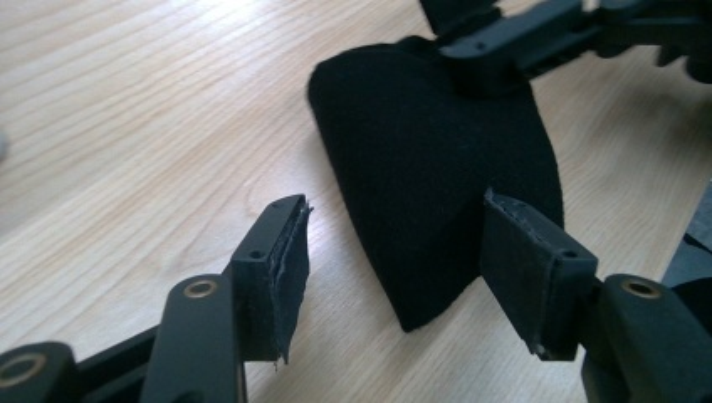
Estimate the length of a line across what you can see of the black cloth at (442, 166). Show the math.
Real size ≈ 6.8 cm
Endpoints: (347, 202), (542, 130)
Apparent size = √((542 − 347)² + (202 − 130)²) = 208 px
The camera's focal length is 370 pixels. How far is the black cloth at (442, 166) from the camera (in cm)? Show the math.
Depth = focal length × real size ÷ apparent size = 370 × 6.8 ÷ 208 = 12.1 cm
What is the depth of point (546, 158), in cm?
10.7
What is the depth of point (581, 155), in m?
0.162
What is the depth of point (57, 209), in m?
0.122
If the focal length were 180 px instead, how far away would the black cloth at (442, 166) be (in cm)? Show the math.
Depth = focal length × real size ÷ apparent size = 180 × 6.8 ÷ 208 = 5.9 cm
